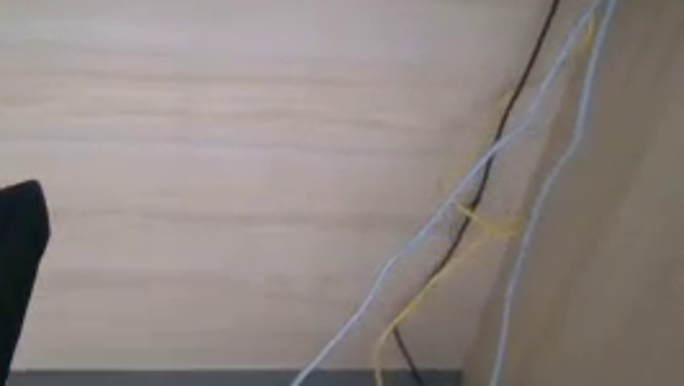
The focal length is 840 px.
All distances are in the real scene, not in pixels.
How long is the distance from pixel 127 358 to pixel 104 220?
0.283 m

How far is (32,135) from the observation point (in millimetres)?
920

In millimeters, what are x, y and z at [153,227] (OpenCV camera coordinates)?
(-233, 46, 1031)

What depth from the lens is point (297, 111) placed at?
0.934m

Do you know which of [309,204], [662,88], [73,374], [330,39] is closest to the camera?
[662,88]

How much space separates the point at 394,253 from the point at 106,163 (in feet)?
1.257

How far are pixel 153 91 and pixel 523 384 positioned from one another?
0.563m

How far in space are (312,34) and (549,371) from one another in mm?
460

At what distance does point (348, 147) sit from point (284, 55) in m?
0.145

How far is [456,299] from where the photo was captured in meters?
1.158

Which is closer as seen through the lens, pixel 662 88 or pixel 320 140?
pixel 662 88

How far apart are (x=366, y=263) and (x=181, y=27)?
1.361ft

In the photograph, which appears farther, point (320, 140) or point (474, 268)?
point (474, 268)

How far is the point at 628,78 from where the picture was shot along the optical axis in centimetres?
81.1

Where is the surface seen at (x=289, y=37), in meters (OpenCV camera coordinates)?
(-0.055, -0.155, 0.871)

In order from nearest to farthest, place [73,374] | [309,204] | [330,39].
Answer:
1. [330,39]
2. [309,204]
3. [73,374]

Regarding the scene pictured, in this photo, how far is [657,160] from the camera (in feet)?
2.492

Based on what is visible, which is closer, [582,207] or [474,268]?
[582,207]

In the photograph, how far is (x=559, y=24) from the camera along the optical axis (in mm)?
869

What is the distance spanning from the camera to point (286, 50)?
0.880m

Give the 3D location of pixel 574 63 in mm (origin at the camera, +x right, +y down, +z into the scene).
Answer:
(240, -131, 893)

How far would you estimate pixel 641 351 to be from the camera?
0.769 m

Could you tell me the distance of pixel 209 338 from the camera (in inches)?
46.74
